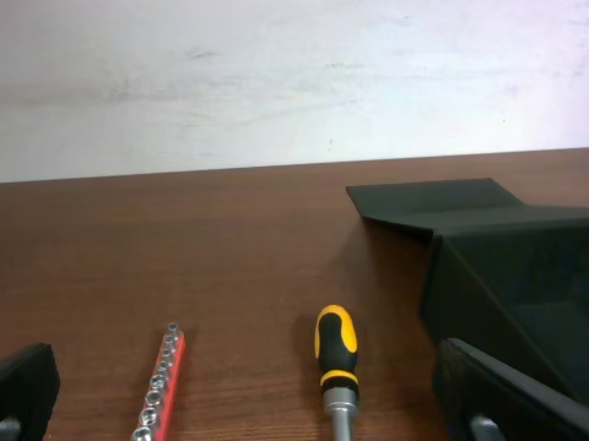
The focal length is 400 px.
To drag a selection box from the center of the screwdriver at (x=335, y=331) to the center of the socket strip at (x=157, y=403) in top-origin pixel coordinates, would the y displacement be negative or positive?
Answer:
Positive
After swapping the screwdriver at (x=335, y=331) with the socket strip at (x=157, y=403), is the screwdriver at (x=335, y=331) on the left or right side of the socket strip at (x=157, y=403), as seen by the camera?
Answer:
Left
Starting at the socket strip at (x=157, y=403) in the picture, which direction, right or left, leads horizontally to the screwdriver at (x=335, y=331)?
Answer:
Right
